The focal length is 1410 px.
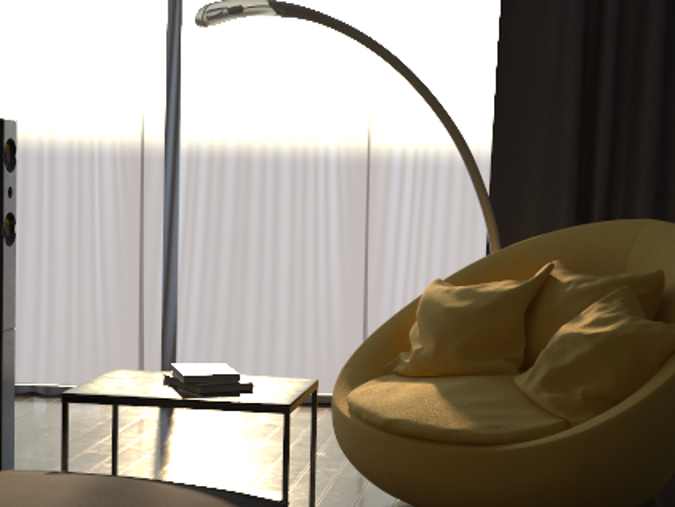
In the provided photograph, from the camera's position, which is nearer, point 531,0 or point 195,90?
point 531,0

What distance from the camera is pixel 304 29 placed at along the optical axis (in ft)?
22.1

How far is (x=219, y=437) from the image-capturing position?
598cm

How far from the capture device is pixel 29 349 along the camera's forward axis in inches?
272

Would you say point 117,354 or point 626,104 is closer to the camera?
point 626,104

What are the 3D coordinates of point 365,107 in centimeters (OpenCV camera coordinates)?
(13, -70, 675)

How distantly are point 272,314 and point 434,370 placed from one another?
2.00 metres

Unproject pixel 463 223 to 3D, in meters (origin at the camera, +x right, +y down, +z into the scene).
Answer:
(0.60, -0.15, 6.78)

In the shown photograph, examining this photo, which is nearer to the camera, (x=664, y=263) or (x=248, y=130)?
(x=664, y=263)

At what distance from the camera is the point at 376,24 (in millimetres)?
6726

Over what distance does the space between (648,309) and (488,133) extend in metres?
2.21

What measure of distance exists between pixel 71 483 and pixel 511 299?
2147 mm

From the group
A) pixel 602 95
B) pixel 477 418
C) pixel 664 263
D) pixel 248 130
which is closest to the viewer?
pixel 477 418

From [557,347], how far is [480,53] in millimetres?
2565

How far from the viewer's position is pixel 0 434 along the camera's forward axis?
12.7 ft

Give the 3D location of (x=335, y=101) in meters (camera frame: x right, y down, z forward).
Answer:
(-0.01, -0.73, 6.78)

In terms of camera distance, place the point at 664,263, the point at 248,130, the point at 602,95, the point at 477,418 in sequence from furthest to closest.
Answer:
the point at 248,130 > the point at 602,95 > the point at 664,263 > the point at 477,418

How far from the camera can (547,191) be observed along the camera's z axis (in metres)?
6.37

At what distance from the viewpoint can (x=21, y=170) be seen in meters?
6.84

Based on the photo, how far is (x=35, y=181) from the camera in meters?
6.88

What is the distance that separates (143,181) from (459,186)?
153 cm

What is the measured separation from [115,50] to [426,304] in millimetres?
2462

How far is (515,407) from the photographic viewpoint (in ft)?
14.5
